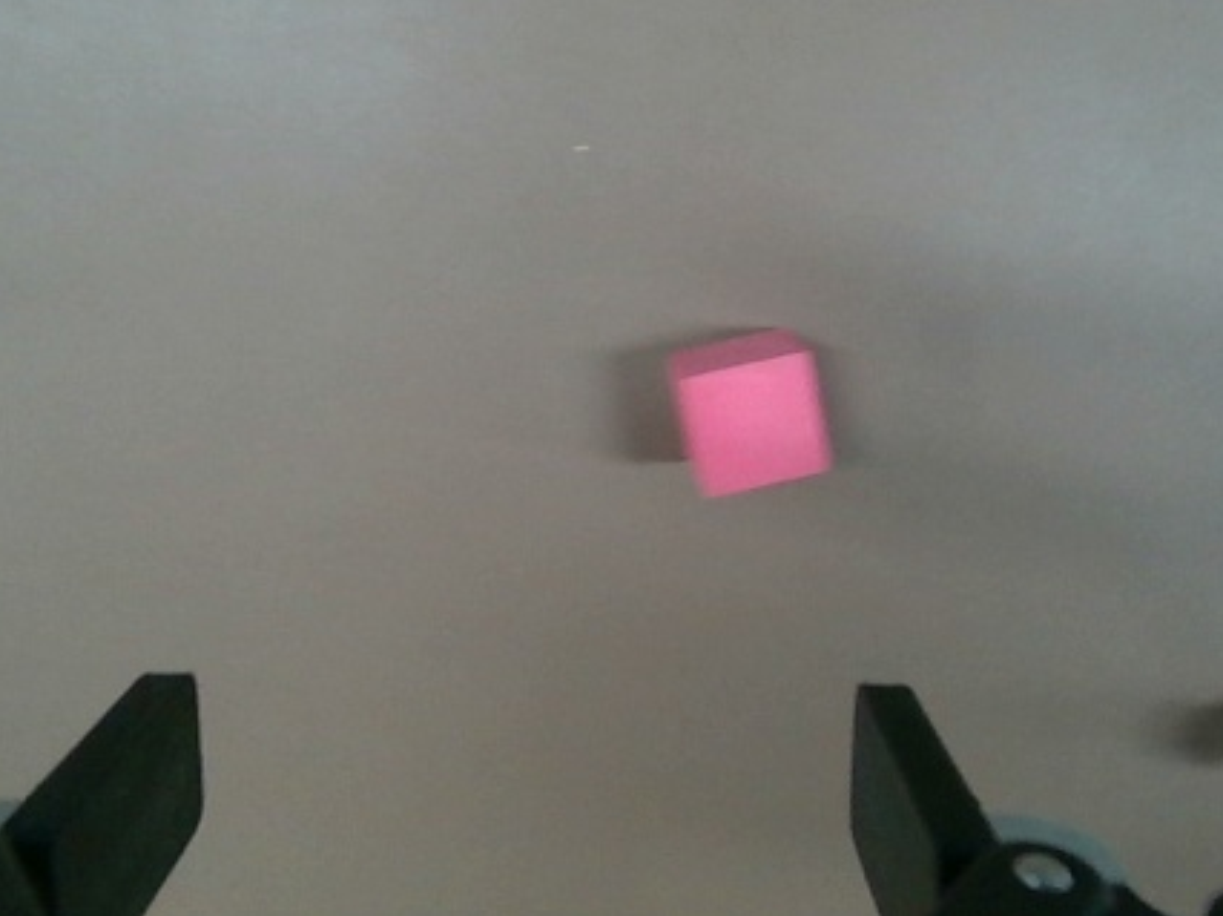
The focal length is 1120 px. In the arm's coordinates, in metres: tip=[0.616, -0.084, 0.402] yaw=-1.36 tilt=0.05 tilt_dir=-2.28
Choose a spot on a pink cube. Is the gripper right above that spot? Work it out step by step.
Pink cube: at (750, 412)
Going straight down, the gripper lands at: (551, 344)
Gap right in the picture ~ 0.093 m
Gap up in the picture ~ -0.026 m
Picture right, in the arm's axes = (cos(yaw), sin(yaw)) = (cos(-1.36), sin(-1.36)) = (0.209, -0.978)
Picture up, in the arm's axes = (-sin(yaw), cos(yaw)) = (0.978, 0.209)
Move = gap right * picture right + gap up * picture up = 0.093 * (0.209, -0.978) + (-0.026) * (0.978, 0.209) = (-0.006, -0.096) m
New position = tip + move = (0.616, -0.084) + (-0.006, -0.096) = (0.610, -0.180) m
Length of the move = sqrt((-0.006)**2 + (-0.096)**2) = 0.096 m
Lined up (within 0.02 m)? 0.096 >= 0.02, so no
